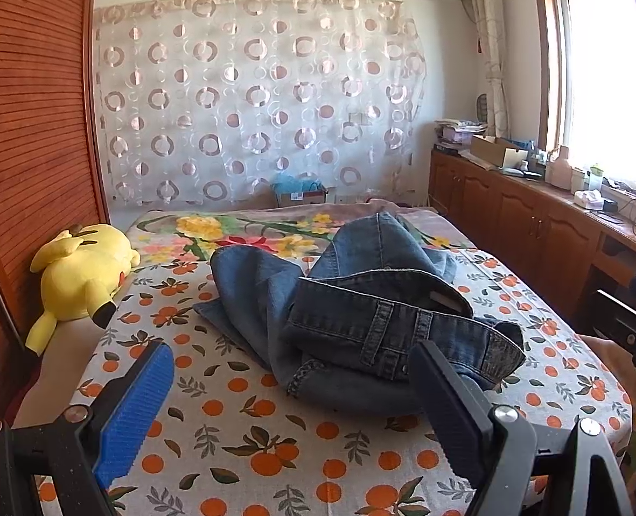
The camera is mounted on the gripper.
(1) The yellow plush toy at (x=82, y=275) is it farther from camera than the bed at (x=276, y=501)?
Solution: yes
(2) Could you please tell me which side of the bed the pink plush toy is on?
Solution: The left side, but it's yellow, not pink
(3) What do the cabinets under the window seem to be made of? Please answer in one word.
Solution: Wood
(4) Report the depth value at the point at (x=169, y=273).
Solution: It's about 50.5 cm away.
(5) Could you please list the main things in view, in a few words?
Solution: Bed, jeans, yellow plush toy, curtains, cabinets, gripper
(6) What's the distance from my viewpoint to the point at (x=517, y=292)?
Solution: 48.0 cm from the camera.
